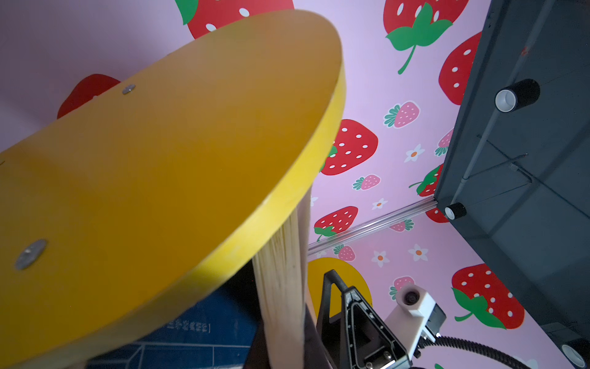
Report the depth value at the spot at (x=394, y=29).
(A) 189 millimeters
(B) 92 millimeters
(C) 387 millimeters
C
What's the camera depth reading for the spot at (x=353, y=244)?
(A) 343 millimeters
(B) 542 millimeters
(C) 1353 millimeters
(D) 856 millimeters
D
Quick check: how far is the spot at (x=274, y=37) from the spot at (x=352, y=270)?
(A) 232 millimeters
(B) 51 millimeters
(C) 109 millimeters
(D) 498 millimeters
D
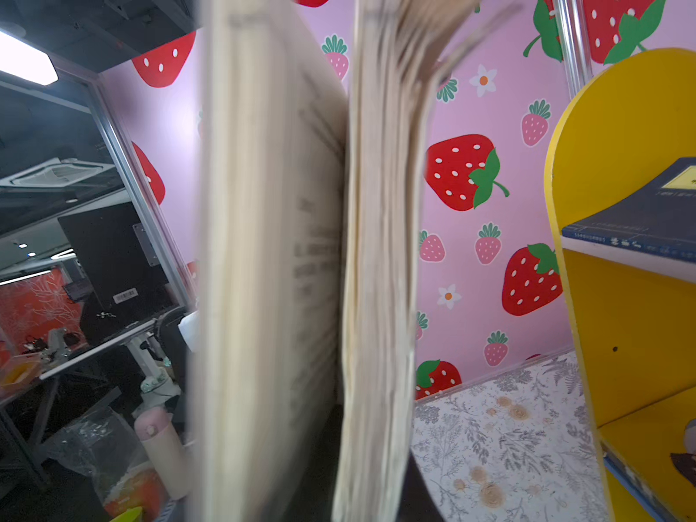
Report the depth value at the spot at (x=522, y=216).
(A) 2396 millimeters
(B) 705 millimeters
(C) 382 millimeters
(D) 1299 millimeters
B
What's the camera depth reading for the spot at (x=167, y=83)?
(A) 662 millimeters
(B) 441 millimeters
A
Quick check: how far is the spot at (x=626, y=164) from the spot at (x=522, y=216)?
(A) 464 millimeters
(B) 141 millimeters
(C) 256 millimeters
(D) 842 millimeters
A
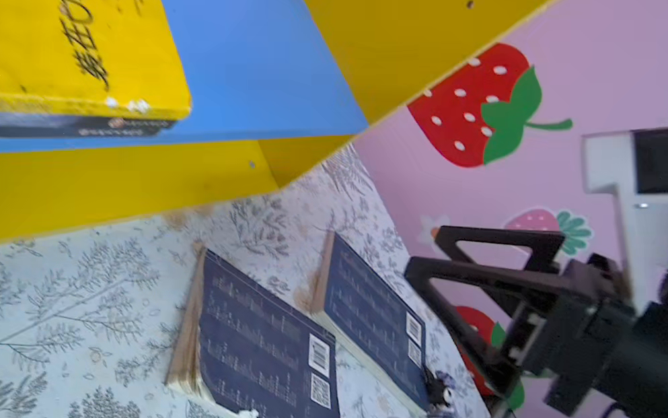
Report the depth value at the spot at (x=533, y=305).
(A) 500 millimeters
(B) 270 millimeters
B
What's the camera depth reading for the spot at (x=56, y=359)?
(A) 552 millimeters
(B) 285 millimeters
B
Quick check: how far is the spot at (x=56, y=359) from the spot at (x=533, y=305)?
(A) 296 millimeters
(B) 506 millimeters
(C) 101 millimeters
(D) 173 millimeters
A
